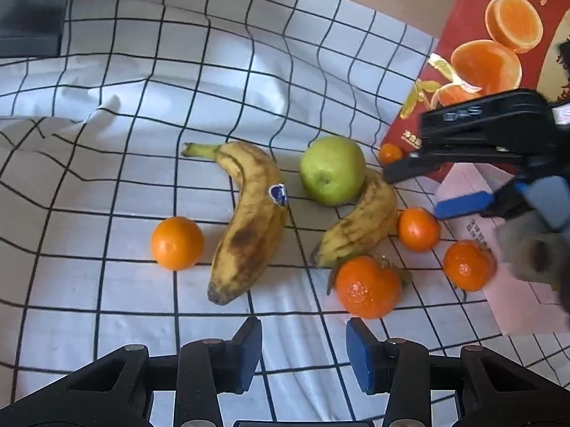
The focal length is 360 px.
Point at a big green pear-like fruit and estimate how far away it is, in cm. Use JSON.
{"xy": [334, 167], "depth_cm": 28.2}
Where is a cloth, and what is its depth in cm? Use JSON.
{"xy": [52, 165], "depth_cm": 21.0}
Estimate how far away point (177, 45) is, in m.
0.285
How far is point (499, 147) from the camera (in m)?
0.194
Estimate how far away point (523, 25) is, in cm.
28.6
